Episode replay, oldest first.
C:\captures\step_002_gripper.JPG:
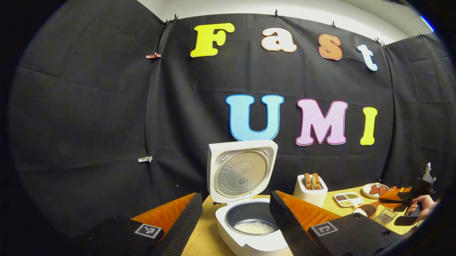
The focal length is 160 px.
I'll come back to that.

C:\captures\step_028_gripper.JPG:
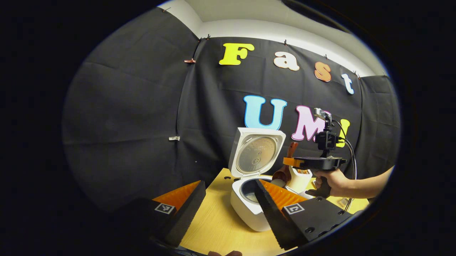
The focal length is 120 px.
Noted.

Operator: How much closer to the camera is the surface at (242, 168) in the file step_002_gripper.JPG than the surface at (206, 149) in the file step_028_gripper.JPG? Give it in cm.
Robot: 41.3
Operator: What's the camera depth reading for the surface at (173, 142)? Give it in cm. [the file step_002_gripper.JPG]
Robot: 90.5
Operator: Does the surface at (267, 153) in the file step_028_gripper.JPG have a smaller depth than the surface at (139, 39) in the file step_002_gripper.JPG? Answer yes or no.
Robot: yes
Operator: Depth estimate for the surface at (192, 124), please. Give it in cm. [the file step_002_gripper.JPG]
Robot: 88.4
